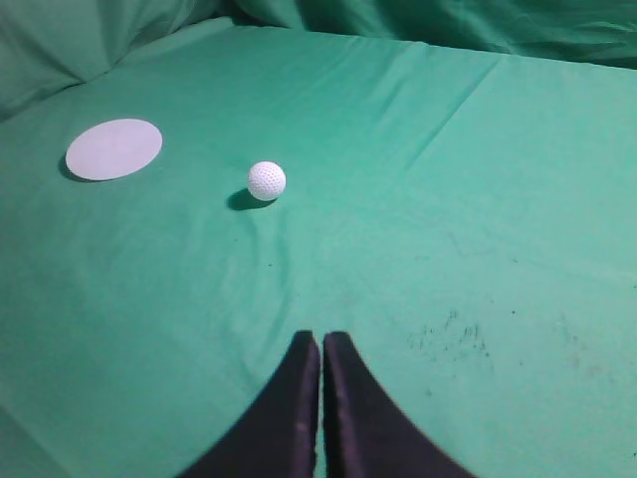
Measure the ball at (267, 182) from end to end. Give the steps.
Actual size: about 4.0 cm
Edges: (267, 161), (267, 200)
Size in the image = 200 - 161 = 39 px
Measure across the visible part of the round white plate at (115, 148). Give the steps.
Actual size: about 12.2 cm
Edges: (67, 161), (161, 137)
Size in the image = sqrt((161 - 67)^2 + (161 - 137)^2) = 97 px
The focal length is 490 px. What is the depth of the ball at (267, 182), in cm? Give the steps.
Depth = focal length * actual size / size in the image = 490 * 4.0 / 39 = 50.3 cm
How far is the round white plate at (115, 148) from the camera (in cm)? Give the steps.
Depth = focal length * actual size / size in the image = 490 * 12.2 / 97 = 61.6 cm
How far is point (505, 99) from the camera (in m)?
0.602
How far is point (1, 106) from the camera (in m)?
0.759
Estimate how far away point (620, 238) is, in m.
0.413
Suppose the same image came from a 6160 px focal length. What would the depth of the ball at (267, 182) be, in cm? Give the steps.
Depth = focal length * actual size / size in the image = 6160 * 4.0 / 39 = 631.8 cm
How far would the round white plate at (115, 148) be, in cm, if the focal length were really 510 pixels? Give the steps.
Depth = focal length * actual size / size in the image = 510 * 12.2 / 97 = 64.1 cm
